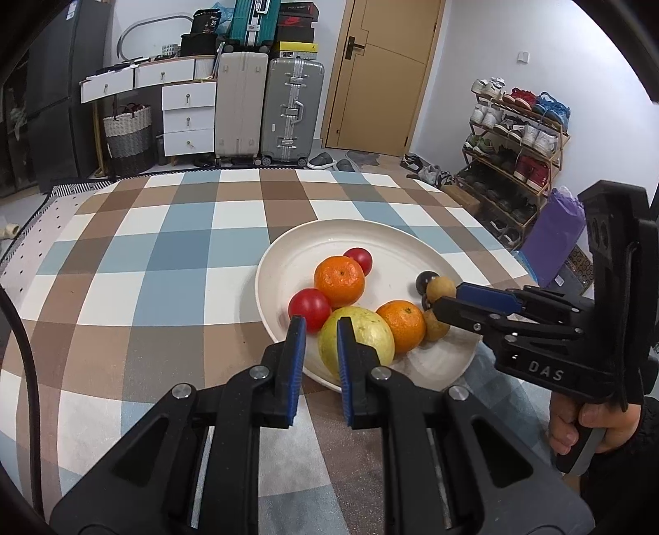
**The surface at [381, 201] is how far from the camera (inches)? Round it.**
19 in

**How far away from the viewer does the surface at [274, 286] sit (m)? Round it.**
0.24 m

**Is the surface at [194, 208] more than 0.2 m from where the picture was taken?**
Yes

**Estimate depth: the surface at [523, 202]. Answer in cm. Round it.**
140 cm

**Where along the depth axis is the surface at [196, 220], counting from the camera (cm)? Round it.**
33 cm

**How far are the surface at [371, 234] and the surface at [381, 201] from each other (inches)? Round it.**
6 in

